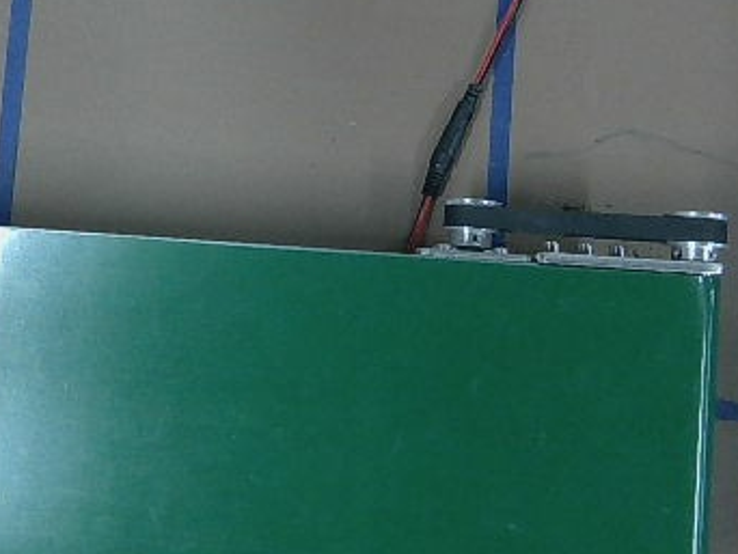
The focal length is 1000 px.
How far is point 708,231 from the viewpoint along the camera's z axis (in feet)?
1.379

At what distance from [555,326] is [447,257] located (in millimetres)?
54

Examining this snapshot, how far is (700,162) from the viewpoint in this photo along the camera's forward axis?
48.6cm

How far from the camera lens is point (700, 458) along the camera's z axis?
0.418 meters

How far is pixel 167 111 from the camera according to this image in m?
0.492

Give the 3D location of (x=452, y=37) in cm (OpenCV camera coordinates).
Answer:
(4.1, -11.9, 48.9)

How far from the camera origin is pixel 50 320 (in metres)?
0.430

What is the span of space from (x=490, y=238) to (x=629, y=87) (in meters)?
0.113

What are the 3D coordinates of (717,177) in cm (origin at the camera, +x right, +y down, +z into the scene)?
(17.2, -4.9, 48.6)

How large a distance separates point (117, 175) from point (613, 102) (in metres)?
0.248

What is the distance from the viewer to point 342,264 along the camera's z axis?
1.390ft

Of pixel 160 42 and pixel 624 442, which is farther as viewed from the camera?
pixel 160 42

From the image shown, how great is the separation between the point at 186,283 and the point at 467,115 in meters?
0.158

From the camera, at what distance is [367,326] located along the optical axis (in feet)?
1.391

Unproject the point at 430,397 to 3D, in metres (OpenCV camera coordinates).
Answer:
(0.026, 0.051, 0.423)

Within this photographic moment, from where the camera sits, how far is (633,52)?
1.599ft

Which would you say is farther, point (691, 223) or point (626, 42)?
point (626, 42)

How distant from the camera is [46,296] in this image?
1.411 ft

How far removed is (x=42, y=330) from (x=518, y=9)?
270mm

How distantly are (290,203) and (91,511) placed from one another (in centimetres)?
16.6

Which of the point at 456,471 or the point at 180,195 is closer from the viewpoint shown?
the point at 456,471
